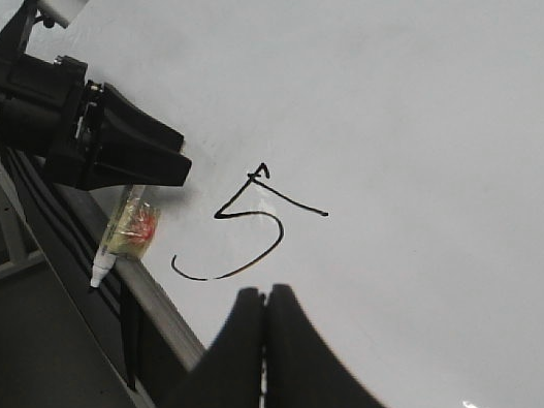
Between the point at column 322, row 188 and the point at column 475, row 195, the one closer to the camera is the point at column 475, row 195.
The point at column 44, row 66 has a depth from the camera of 30.5 centimetres.
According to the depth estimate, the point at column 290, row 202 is 35.5 centimetres from the camera.
